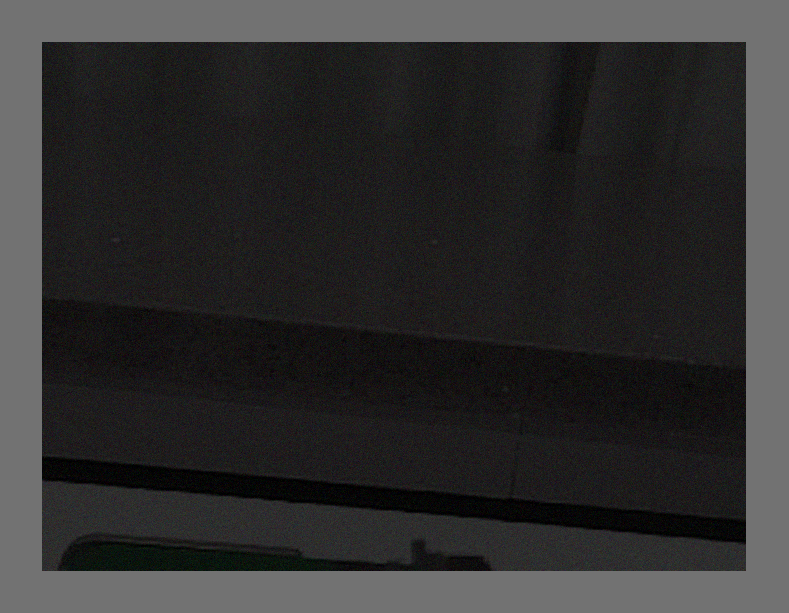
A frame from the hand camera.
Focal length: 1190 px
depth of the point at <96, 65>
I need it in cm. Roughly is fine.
around 110 cm
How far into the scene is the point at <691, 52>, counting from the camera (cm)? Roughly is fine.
around 109 cm
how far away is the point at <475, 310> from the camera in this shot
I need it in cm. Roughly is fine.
around 61 cm
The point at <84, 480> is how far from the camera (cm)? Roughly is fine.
around 60 cm
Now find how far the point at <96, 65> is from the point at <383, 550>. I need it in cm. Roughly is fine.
around 70 cm
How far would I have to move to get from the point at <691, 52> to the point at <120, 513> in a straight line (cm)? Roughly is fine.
around 74 cm
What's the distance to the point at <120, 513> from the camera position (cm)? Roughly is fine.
around 56 cm
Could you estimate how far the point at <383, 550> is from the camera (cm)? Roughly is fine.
around 56 cm
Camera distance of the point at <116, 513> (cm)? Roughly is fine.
around 56 cm
